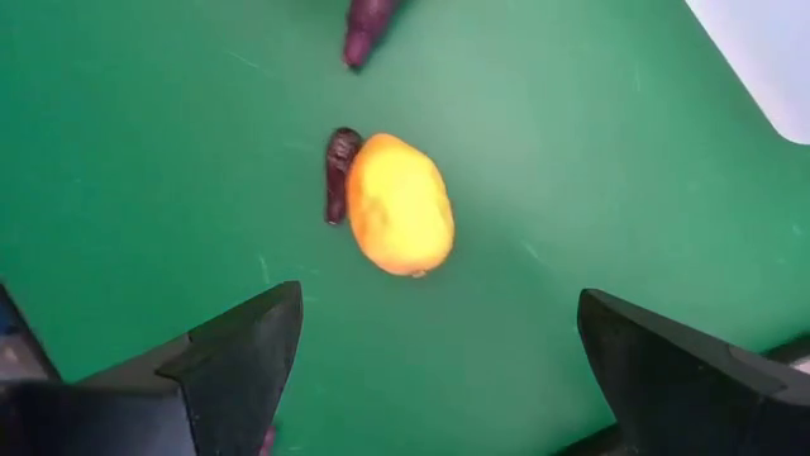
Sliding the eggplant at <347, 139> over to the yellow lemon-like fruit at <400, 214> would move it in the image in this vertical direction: down.
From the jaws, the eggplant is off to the left as seen in the photo.
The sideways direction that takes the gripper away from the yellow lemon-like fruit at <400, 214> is right.
